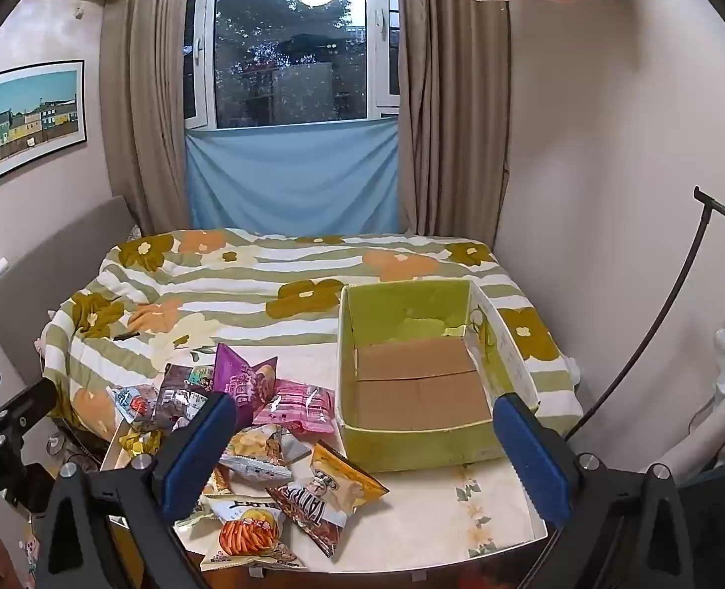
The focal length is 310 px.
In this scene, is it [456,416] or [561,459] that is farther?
[456,416]

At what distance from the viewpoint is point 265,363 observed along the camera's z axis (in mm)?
464

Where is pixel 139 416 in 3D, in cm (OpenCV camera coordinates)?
(-34.6, 18.4, 35.0)

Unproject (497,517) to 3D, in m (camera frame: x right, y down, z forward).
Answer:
(0.179, 0.291, 0.293)

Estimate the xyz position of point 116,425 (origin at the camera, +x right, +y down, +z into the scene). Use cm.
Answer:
(-73.2, 37.5, 61.8)

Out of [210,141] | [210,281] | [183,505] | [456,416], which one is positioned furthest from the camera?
[210,141]

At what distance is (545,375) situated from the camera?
2.395 feet

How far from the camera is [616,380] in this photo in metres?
0.494

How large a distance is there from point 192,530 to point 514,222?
5.240 feet

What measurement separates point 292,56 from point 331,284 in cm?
128.2

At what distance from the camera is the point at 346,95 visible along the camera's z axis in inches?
54.31

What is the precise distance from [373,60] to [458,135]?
1.989ft

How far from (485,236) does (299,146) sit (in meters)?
1.132

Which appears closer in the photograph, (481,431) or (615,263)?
(481,431)

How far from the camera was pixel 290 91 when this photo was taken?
1.349m

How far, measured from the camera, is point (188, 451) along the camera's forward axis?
0.233 feet

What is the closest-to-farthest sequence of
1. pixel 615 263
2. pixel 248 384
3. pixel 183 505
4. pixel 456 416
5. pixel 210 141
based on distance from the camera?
1. pixel 183 505
2. pixel 248 384
3. pixel 456 416
4. pixel 615 263
5. pixel 210 141

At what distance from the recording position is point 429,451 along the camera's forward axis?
32.9 cm

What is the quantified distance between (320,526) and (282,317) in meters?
0.760

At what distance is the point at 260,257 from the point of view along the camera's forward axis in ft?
4.201

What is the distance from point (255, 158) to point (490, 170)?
4.166 feet

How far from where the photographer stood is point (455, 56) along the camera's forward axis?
3.626ft

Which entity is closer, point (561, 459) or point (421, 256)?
point (561, 459)
